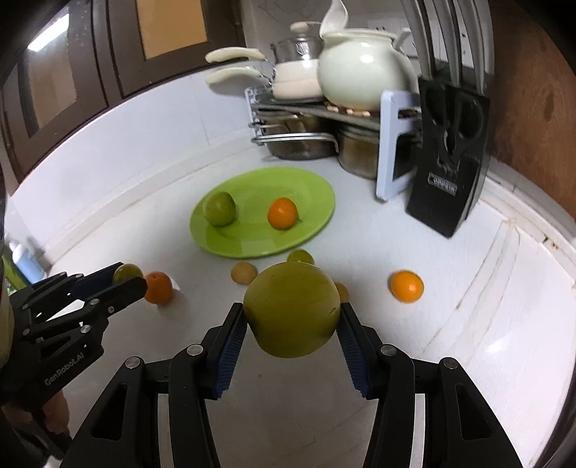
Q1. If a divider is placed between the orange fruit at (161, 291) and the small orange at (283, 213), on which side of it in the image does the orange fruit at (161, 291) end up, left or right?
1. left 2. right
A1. 1

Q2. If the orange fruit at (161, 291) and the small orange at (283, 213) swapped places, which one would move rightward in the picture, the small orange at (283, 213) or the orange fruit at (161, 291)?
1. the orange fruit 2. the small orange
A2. 1

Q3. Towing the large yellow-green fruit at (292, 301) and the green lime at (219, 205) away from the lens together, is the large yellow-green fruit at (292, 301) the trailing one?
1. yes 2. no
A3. 1

